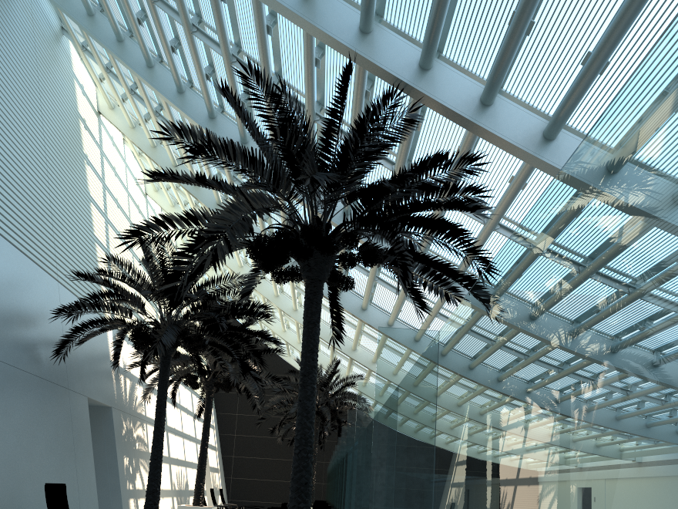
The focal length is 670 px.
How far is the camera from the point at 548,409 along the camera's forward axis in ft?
8.70

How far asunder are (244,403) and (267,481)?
4.72m

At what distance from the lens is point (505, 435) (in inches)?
128

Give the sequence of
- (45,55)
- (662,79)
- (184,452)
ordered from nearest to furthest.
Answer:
1. (662,79)
2. (45,55)
3. (184,452)

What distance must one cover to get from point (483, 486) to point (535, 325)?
1.12 metres

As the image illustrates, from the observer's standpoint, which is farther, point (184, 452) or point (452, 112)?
point (184, 452)

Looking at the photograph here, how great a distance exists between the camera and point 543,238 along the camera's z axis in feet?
9.84

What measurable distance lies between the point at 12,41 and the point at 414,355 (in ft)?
46.9

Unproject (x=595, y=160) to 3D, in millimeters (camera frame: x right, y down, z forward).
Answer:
(917, -326, 2503)

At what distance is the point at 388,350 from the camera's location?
5.46 metres

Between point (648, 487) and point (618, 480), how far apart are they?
0.19 meters

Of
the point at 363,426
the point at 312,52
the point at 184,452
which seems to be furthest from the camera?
the point at 184,452

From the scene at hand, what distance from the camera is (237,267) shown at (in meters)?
27.8

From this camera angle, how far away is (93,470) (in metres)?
15.3

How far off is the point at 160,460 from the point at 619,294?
1320cm

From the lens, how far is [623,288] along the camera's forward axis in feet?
6.94

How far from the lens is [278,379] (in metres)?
20.6

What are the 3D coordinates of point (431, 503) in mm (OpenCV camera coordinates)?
(728, 1940, 5040)

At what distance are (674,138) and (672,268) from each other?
365mm

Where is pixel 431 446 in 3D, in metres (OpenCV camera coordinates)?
(0.74, 1.52, 5.20)

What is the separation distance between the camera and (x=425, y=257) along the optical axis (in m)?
9.15

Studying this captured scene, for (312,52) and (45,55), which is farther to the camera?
(45,55)
